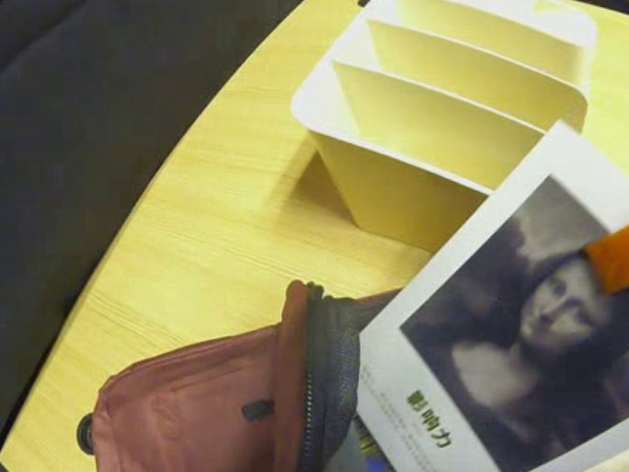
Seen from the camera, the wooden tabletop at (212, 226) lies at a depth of 0.557 metres.
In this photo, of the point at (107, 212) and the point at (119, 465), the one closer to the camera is the point at (119, 465).
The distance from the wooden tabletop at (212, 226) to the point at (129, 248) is 0.120 metres.
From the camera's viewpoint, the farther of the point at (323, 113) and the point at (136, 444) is the point at (323, 113).
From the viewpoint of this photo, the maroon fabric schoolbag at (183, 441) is 0.319 metres away.
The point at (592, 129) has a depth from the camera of 0.510 metres.
